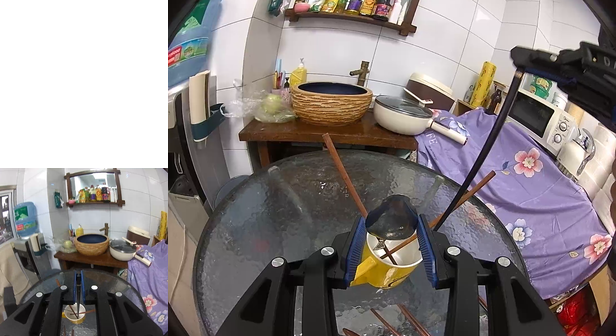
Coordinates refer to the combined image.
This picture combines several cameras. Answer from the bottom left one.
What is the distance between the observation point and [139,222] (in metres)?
0.821

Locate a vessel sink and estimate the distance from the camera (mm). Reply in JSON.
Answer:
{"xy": [91, 244], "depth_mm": 721}

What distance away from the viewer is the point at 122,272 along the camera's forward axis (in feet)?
2.295

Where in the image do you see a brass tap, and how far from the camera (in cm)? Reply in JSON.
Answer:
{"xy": [105, 228], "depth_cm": 92.1}

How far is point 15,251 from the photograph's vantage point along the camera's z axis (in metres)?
0.765

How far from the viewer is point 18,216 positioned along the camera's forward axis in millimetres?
551

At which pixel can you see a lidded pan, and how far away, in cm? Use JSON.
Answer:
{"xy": [122, 250], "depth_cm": 63.5}

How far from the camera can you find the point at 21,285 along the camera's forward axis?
2.781 feet

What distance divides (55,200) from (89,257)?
0.755m

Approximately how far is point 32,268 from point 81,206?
1074 millimetres

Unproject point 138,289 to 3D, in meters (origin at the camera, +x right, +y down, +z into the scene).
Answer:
(0.477, 0.317, 0.508)

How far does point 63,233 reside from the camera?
1.039m

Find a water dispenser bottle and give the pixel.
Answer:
(26,219)

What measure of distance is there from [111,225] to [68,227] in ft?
2.023

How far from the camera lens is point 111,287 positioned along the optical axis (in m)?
0.461

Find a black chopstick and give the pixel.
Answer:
(78, 292)

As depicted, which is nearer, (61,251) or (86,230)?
(61,251)

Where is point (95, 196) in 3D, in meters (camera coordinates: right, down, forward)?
(0.147, -0.667, 0.777)

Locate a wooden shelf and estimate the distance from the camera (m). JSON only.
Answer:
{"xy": [95, 203], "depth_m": 0.835}

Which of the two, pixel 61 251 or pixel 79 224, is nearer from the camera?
pixel 61 251

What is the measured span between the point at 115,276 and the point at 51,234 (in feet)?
2.542

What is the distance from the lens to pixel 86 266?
1102mm

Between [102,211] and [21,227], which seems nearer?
[21,227]
